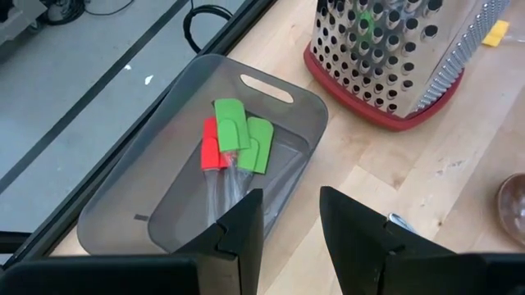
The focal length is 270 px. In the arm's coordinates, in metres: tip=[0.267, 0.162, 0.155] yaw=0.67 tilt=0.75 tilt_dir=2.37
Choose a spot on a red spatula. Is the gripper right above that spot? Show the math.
Red spatula: at (212, 147)
Going straight down, the gripper lands at: (295, 233)
Error right in the picture ≈ -0.082 m
Error up in the picture ≈ 0.084 m
Picture right, in the arm's axes = (cos(yaw), sin(yaw)) = (cos(0.67), sin(0.67)) = (0.784, 0.621)
Picture up, in the arm's axes = (-sin(yaw), cos(yaw)) = (-0.621, 0.784)
Move = error right × picture right + error up × picture up = -0.082 × (0.784, 0.621) + 0.084 × (-0.621, 0.784) = (-0.116, 0.015) m
Goal = tip + move = (0.267, 0.162) + (-0.116, 0.015) = (0.151, 0.177) m
Length of the move = √((-0.116)² + 0.015²) = 0.117 m
Lined up (within 0.02 m)? 0.117 ≥ 0.02, so no
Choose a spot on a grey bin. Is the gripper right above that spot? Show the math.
Grey bin: at (107, 214)
Going straight down, the gripper lands at: (295, 233)
Error right in the picture ≈ -0.203 m
Error up in the picture ≈ 0.022 m
Picture right, in the arm's axes = (cos(yaw), sin(yaw)) = (cos(0.67), sin(0.67)) = (0.784, 0.621)
Picture up, in the arm's axes = (-sin(yaw), cos(yaw)) = (-0.621, 0.784)
Move = error right × picture right + error up × picture up = -0.203 × (0.784, 0.621) + 0.022 × (-0.621, 0.784) = (-0.173, -0.109) m
Goal = tip + move = (0.267, 0.162) + (-0.173, -0.109) = (0.094, 0.053) m
Length of the move = √((-0.173)² + (-0.109)²) = 0.204 m
Lined up (within 0.02 m)? 0.204 ≥ 0.02, so no
